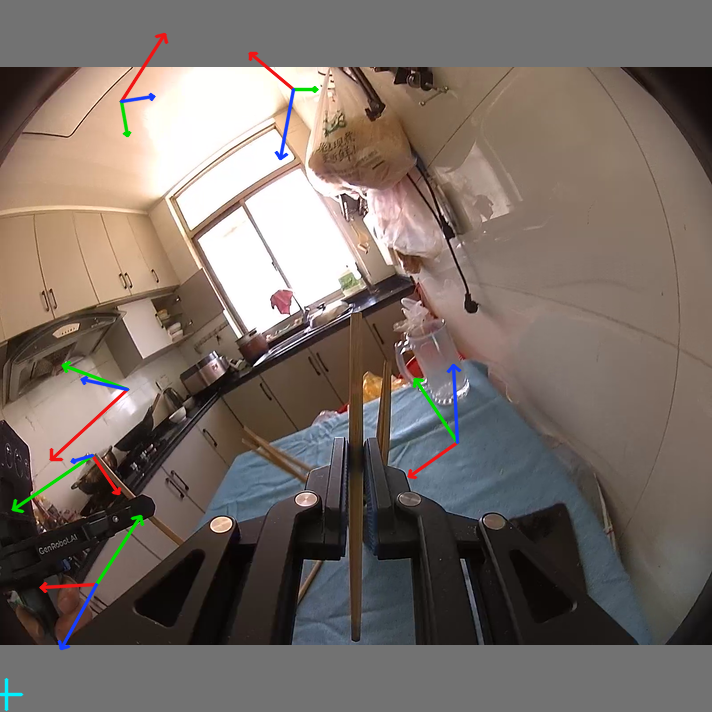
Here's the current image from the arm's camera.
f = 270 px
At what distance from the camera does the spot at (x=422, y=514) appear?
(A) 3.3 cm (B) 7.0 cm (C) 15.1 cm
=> B
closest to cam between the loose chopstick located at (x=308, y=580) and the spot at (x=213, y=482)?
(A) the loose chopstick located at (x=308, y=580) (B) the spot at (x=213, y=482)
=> A
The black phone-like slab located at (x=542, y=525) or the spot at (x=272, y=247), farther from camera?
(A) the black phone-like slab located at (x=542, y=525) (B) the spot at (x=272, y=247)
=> B
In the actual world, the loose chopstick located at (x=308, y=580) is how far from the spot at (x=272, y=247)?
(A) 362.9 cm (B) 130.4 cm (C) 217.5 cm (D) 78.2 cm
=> C
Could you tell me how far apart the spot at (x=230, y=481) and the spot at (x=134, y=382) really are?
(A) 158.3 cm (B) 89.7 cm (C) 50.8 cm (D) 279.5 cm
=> A
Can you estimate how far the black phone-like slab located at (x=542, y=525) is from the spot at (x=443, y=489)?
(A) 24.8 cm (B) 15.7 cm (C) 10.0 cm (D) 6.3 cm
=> B
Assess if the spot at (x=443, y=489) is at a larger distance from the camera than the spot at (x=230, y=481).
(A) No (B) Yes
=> A
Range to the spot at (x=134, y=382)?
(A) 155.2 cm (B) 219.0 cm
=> A
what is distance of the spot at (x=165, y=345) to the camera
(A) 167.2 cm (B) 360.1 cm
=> A
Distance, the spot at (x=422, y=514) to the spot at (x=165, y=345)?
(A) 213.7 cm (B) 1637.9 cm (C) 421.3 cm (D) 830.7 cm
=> A
